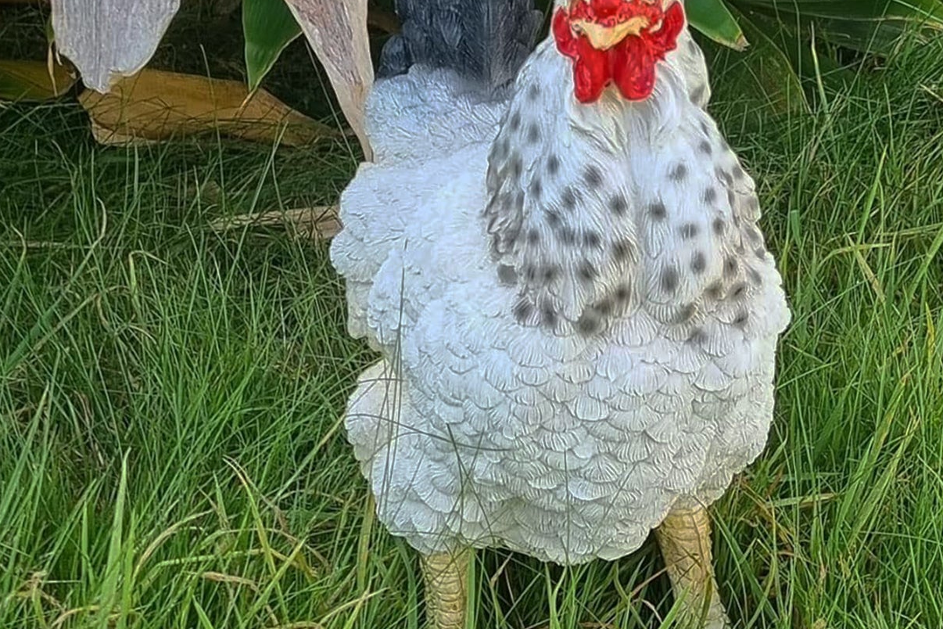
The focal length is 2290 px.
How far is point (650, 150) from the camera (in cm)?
87.8
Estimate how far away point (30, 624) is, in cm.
94.2
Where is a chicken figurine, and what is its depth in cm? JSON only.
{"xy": [549, 274], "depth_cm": 88.4}
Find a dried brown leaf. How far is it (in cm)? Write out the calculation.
Location: (193, 111)
Opposite edges: (80, 99), (336, 134)
Apparent size = sqrt((336 - 80)^2 + (134 - 99)^2) = 258 px
Physical size: about 14.4 cm
Depth = focal length * physical size / apparent size = 2290 * 14.4 / 258 = 127.8 cm
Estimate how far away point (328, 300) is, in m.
1.172
